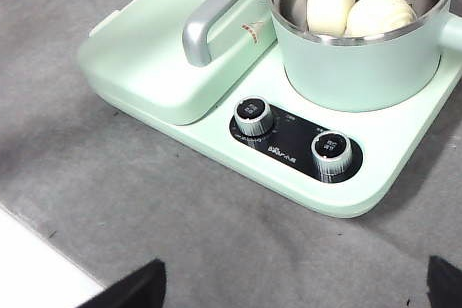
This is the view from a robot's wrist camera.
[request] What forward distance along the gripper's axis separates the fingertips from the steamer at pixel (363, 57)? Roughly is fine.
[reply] Roughly 0.26 m
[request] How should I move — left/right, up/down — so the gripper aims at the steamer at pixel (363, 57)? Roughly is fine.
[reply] 0.05 m to the right, then 0.02 m up
